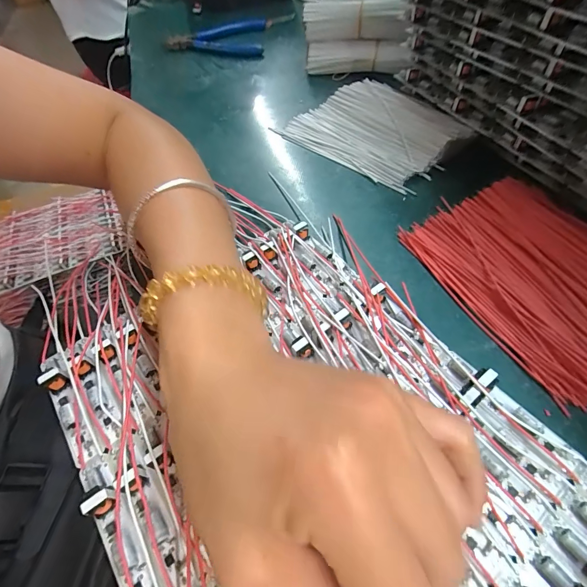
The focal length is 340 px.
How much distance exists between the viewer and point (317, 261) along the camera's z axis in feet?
0.771

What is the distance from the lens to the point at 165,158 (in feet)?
0.750

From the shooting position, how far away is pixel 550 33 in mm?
211

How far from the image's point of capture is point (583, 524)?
0.147 m

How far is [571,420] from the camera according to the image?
0.174m

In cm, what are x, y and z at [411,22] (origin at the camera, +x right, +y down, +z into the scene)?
(10.5, -24.2, 30.5)

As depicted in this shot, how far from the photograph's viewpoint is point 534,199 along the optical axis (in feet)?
0.796

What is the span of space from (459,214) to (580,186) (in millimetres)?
91

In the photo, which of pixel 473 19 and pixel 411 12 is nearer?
pixel 473 19

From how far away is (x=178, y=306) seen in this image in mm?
145

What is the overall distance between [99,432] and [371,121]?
0.333m

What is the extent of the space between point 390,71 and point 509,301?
31.1 cm

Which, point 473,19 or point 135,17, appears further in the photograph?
point 135,17

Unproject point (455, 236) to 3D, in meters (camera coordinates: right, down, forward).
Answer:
(0.113, -0.040, 0.238)

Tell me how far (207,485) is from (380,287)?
148mm

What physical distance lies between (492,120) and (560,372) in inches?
8.44

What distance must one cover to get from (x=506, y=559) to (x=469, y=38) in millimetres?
325

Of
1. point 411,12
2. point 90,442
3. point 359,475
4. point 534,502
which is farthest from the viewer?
point 411,12

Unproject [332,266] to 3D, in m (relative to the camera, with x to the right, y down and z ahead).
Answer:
(0.027, -0.018, 0.234)

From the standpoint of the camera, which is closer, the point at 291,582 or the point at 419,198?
the point at 291,582

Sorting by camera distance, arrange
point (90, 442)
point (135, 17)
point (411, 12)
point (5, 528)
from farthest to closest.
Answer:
1. point (135, 17)
2. point (411, 12)
3. point (5, 528)
4. point (90, 442)

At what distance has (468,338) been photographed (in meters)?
0.201

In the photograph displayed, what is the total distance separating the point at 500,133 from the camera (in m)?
0.290
